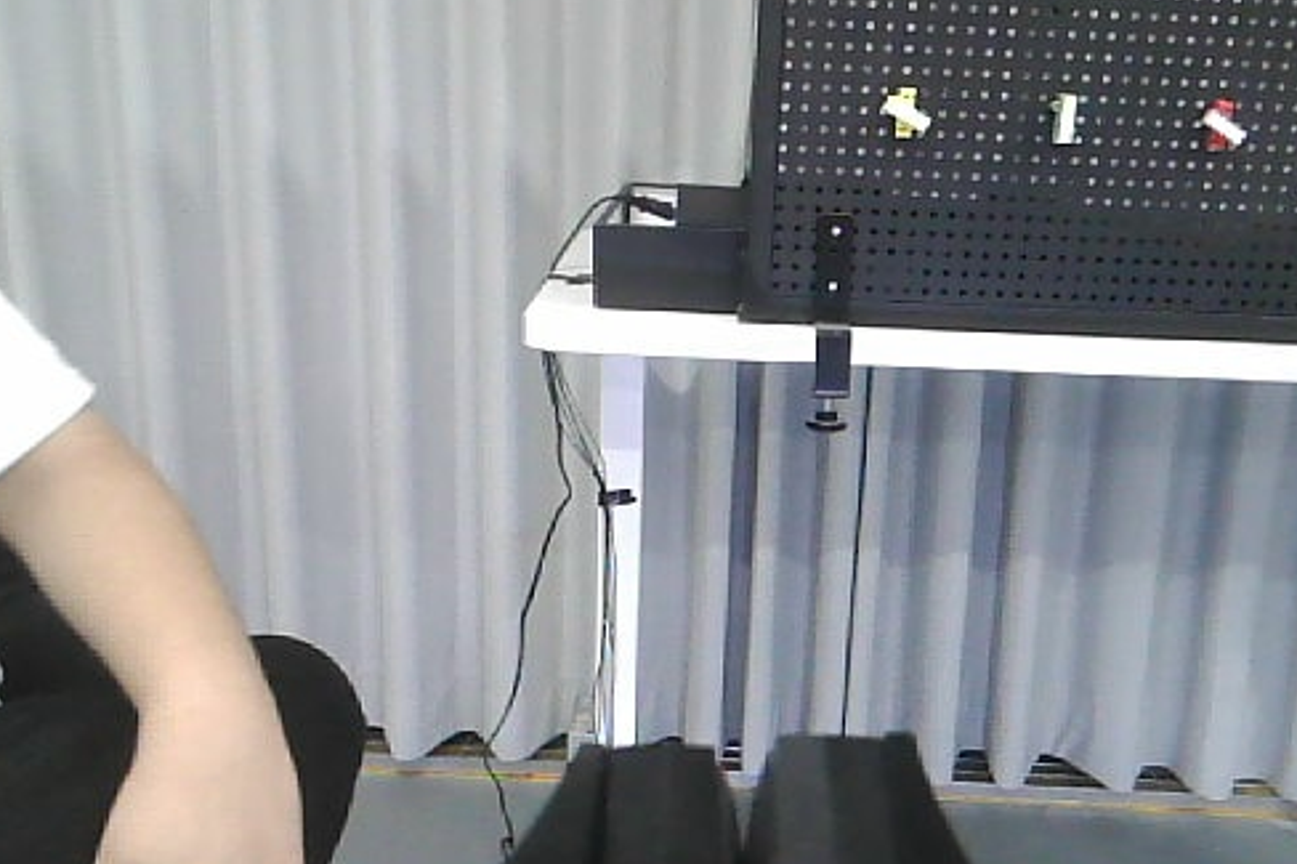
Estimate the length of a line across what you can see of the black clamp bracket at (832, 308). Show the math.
True size ≈ 17.8 cm
Edge pixels: (826, 432), (838, 214)
Size in the image = √((838 - 826)² + (432 - 214)²) = 218 px
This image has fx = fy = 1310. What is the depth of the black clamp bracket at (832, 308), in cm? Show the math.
Distance from the camera = focal length × true size / size in the image = 1310 × 17.8 / 218 = 107.0 cm
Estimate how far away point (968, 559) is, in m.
1.89
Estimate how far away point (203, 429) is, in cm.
186.4
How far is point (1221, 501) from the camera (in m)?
1.89
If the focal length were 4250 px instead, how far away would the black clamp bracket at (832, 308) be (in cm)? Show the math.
Distance from the camera = focal length × true size / size in the image = 4250 × 17.8 / 218 = 347.0 cm
